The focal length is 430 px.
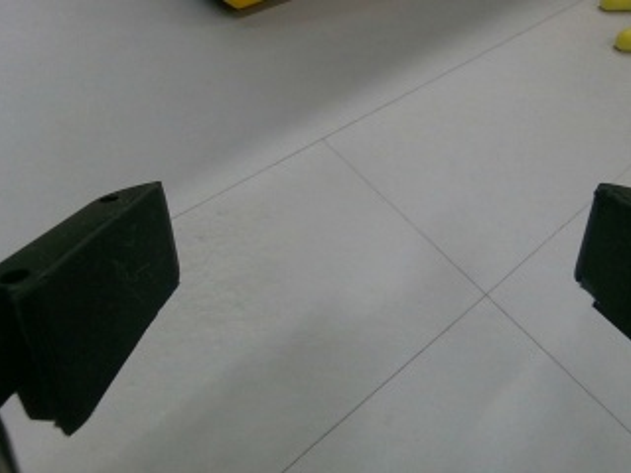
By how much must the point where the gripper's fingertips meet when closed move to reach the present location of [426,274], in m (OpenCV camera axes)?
(0.026, 0.018, 0.039)

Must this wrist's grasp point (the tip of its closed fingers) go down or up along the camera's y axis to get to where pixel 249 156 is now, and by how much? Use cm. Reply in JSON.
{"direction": "up", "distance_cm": 2.8}

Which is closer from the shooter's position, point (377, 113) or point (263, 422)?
point (263, 422)

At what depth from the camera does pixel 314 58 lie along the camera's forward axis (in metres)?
0.213

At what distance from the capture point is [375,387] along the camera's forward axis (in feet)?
0.413

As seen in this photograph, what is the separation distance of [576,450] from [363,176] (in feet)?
0.378

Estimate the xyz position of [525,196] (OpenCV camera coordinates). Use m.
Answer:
(0.084, -0.016, 0.166)

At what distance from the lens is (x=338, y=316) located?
138 millimetres

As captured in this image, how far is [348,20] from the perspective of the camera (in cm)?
23.1

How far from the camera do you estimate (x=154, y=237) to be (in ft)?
0.280

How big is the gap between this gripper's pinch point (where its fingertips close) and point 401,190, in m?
0.065

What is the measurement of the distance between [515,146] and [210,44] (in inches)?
6.13

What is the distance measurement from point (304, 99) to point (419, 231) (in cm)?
8.4

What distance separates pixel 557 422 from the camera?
0.392 feet

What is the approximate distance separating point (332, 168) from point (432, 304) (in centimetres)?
6.8

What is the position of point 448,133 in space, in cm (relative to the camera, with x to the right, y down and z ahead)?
(5.9, -4.6, 18.5)

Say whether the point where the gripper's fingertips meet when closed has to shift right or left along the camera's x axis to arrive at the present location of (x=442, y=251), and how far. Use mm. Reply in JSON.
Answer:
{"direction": "right", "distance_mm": 33}

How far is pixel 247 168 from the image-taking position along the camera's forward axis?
173mm

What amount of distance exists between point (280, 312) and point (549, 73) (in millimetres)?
182

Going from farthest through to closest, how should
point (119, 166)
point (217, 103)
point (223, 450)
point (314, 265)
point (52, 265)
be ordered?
point (217, 103), point (119, 166), point (314, 265), point (223, 450), point (52, 265)

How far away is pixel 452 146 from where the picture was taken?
181 mm

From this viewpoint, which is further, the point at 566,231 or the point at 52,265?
the point at 566,231

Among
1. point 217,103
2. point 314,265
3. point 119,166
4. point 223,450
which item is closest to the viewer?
point 223,450

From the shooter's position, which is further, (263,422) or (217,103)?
(217,103)

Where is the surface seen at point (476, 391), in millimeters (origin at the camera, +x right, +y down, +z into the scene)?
(48, 46, 125)

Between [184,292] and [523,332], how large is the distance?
0.111 meters

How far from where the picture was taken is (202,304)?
0.141 meters
